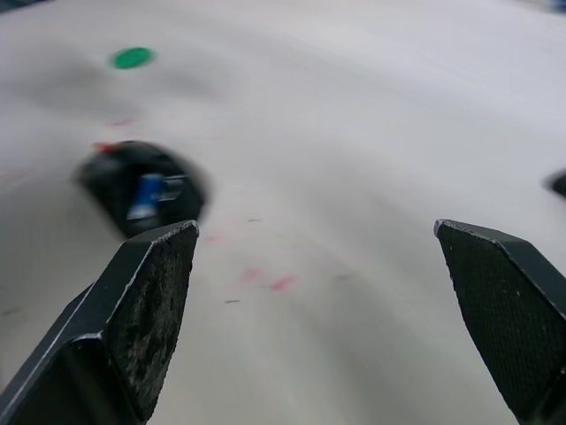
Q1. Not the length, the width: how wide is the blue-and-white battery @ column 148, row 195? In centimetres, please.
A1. 1.6 centimetres

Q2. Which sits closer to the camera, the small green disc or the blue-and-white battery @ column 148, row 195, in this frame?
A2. the blue-and-white battery

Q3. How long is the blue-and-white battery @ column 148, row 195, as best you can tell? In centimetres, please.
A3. 3.0 centimetres

